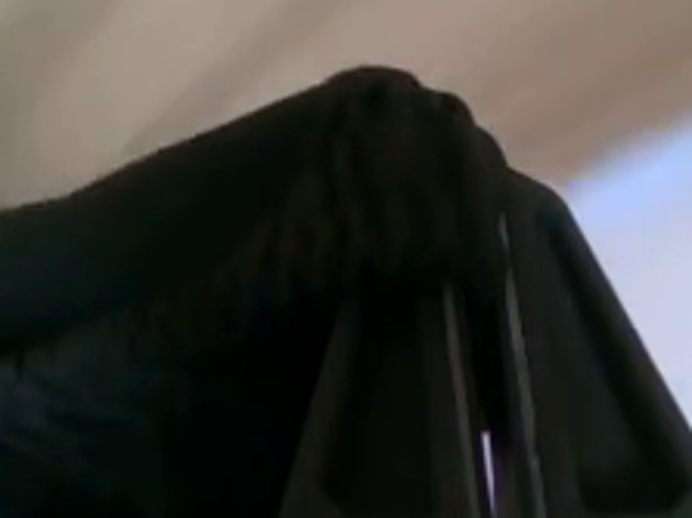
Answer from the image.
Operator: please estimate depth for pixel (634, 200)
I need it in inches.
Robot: The distance from the camera to pixel (634, 200) is 41.9 in.
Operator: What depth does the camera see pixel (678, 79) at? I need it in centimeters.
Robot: The z-distance from the camera to pixel (678, 79) is 95.5 cm.
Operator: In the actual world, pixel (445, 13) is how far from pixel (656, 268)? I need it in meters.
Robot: The direct distance between pixel (445, 13) and pixel (656, 268) works out to 0.326 m.
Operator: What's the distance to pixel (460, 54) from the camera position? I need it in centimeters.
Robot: Pixel (460, 54) sits 99.1 cm from the camera.
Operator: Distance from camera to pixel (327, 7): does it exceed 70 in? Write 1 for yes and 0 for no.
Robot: 0
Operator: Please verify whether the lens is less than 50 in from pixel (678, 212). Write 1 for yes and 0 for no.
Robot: 1
